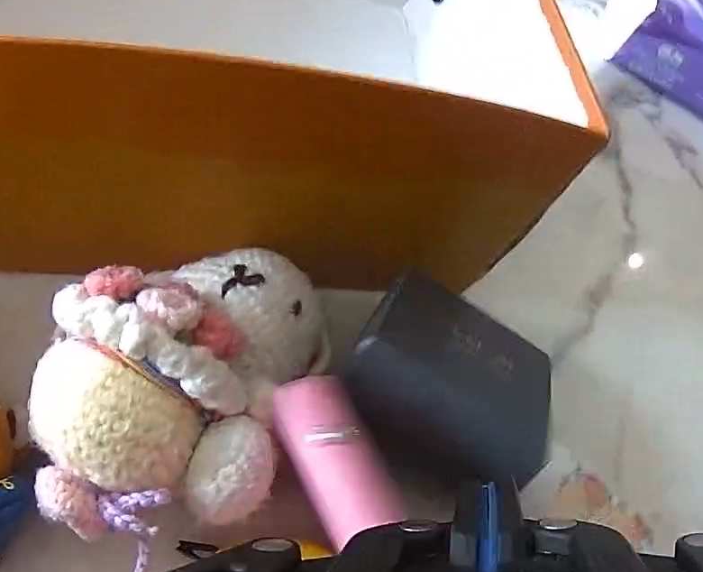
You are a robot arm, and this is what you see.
The pink case at pixel (x=333, y=454) appears at a camera distance of 16.3 cm.
In this image, the purple tissue pack at pixel (x=698, y=66) is behind the open orange box at pixel (x=130, y=156) by roughly 21.9 cm.
Between the crocheted cream doll at pixel (x=166, y=382) and the spot at pixel (x=324, y=329), the one that lies farther from the camera is the spot at pixel (x=324, y=329).
